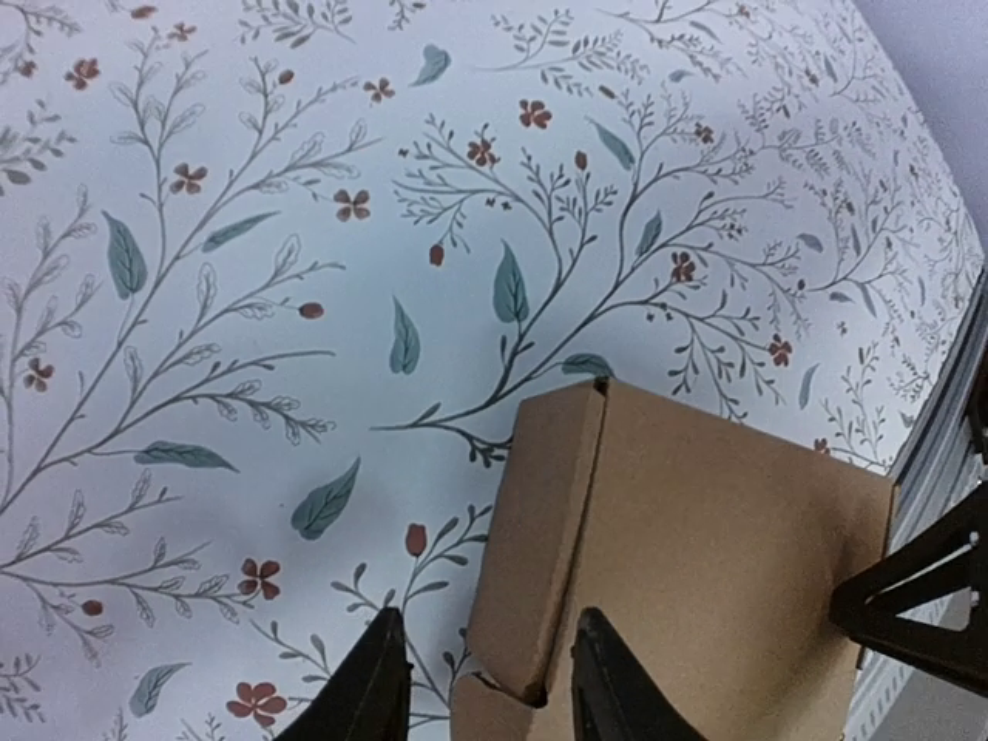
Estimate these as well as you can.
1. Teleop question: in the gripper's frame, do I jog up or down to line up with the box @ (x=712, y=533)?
down
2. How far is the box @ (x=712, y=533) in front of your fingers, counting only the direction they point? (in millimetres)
49 millimetres
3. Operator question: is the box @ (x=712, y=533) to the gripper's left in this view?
no
